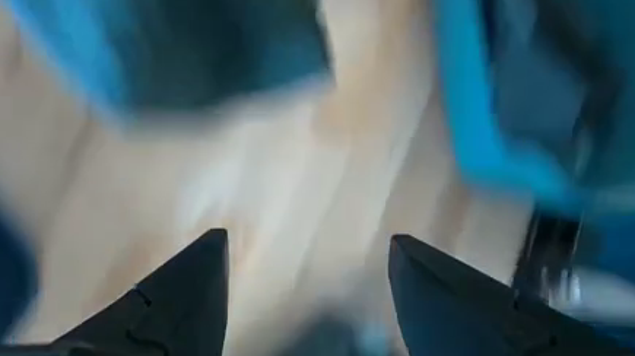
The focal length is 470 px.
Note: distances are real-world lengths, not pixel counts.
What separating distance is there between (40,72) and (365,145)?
274 mm

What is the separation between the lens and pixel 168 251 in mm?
364

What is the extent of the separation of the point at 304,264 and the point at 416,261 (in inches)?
12.35

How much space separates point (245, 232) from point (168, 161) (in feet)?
0.281

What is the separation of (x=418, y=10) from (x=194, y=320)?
44.3 centimetres

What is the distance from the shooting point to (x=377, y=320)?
0.416 m

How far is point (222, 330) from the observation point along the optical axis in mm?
97

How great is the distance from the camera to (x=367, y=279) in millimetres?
417

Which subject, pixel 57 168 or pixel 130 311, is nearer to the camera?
pixel 130 311

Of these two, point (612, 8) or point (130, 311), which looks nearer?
point (130, 311)

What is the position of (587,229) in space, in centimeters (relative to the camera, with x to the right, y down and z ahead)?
(26.5, 5.1, 49.2)

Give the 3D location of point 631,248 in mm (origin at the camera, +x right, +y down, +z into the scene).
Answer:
(318, 72, 513)

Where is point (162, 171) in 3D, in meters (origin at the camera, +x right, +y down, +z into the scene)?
(-0.124, -0.005, 0.368)

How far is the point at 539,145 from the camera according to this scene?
0.378m

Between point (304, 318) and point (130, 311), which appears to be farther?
point (304, 318)

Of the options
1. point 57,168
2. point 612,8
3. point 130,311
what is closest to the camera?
point 130,311

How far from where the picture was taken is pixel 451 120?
430 mm

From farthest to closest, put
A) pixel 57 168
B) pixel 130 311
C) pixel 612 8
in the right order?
pixel 612 8, pixel 57 168, pixel 130 311

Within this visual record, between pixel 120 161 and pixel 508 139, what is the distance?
0.979 feet

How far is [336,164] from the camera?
0.417 meters

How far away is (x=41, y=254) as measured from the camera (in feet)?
1.090

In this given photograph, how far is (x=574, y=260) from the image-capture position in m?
0.483
